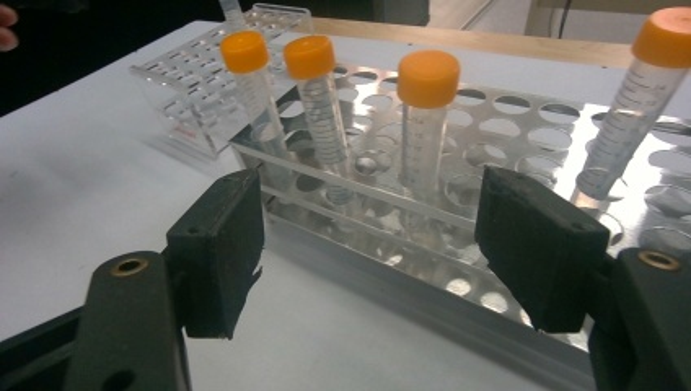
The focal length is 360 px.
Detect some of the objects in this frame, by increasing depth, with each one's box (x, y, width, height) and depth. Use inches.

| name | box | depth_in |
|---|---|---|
| metal test tube rack | [231, 65, 460, 261] | 7.4 |
| clear plastic tube rack | [130, 3, 183, 155] | 10.7 |

